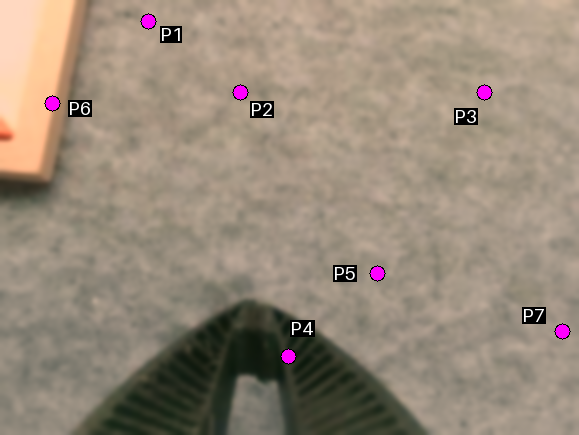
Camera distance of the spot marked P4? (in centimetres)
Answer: The picture puts the spot marked P4 at a depth of 10.2 cm.
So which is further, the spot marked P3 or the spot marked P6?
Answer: Comparing how far the spot marked P3 and the spot marked P6 are from the camera, the farther is the spot marked P3.
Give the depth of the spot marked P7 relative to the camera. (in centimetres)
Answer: In camera coordinates, the spot marked P7 has a depth of 14.8 cm.
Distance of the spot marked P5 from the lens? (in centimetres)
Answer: The spot marked P5 lies at roughly 14.8 cm from the camera.
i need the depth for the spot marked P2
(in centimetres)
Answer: The spot marked P2 appears at a camera distance of 15.8 cm.
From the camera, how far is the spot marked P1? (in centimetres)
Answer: The depth at the spot marked P1 is 16.2 cm.
